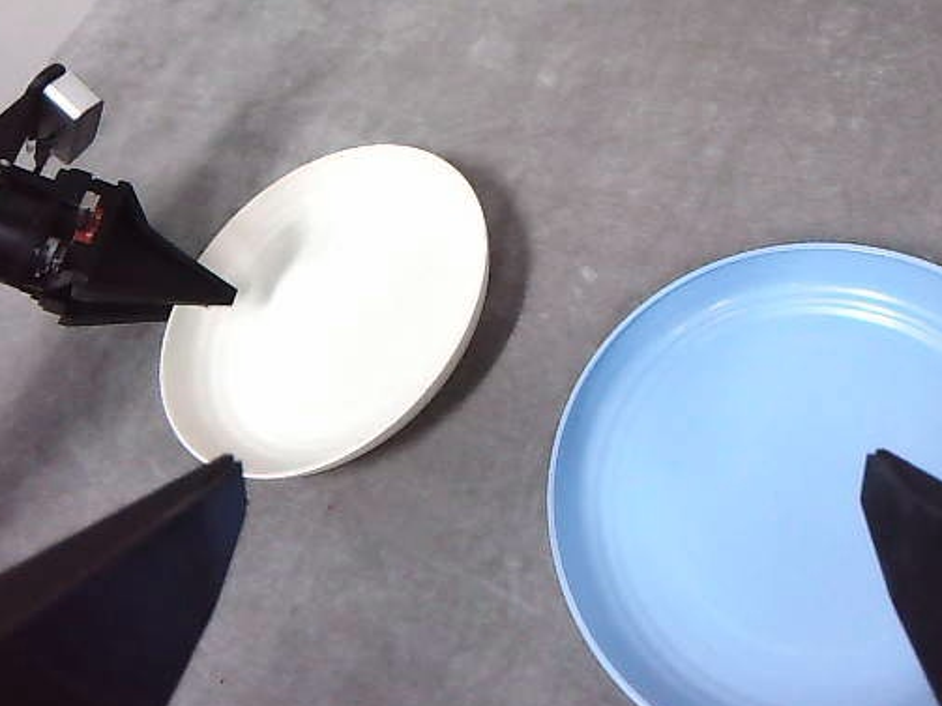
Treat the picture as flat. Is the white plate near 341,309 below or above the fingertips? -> above
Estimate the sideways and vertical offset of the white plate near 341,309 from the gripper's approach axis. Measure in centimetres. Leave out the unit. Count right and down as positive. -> -11.5, 11.1
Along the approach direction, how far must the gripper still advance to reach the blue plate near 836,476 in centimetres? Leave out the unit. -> 17.4
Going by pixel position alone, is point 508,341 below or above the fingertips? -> above
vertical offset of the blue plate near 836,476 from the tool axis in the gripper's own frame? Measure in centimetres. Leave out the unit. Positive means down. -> 11.9
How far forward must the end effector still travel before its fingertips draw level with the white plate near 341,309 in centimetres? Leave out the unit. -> 32.0
